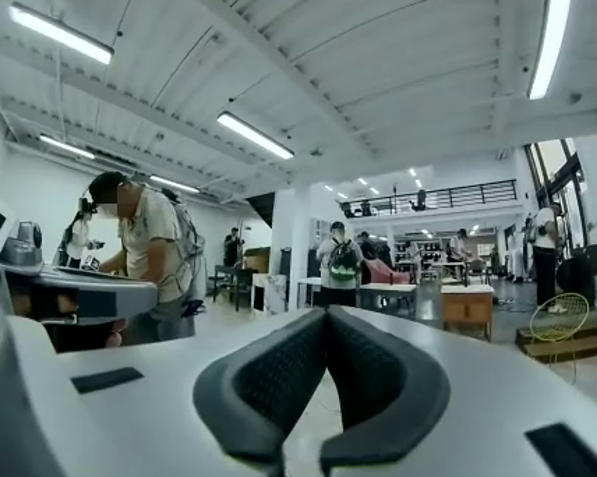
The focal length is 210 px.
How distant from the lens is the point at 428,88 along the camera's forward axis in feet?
4.896

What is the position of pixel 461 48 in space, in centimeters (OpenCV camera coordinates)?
(128.5, -151.1, 94.8)

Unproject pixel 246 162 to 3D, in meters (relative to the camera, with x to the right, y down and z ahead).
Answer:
(-0.901, -1.246, 3.354)

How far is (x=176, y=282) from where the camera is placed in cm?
119.5

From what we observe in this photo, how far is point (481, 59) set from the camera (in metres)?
0.967

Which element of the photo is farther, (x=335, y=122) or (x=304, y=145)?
(x=304, y=145)

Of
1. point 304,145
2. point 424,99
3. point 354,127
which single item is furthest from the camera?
point 304,145

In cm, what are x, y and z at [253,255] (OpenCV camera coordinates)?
(-94.5, 37.1, 444.1)

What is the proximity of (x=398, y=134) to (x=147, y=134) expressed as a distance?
3855mm

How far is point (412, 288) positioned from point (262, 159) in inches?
121.99

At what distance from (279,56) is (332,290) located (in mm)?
2591

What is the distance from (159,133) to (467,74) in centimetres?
408.9

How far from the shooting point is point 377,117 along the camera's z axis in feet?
6.937

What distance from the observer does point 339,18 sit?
989mm

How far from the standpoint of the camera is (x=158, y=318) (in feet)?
3.661

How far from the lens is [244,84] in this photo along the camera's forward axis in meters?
1.782

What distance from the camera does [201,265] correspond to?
1406 mm

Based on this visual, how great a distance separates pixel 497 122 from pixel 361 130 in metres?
1.726

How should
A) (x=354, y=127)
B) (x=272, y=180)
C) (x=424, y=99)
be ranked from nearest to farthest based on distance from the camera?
1. (x=424, y=99)
2. (x=354, y=127)
3. (x=272, y=180)

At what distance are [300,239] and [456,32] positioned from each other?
3.504 m

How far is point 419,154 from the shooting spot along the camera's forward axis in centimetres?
257.0

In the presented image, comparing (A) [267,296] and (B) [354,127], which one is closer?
(B) [354,127]
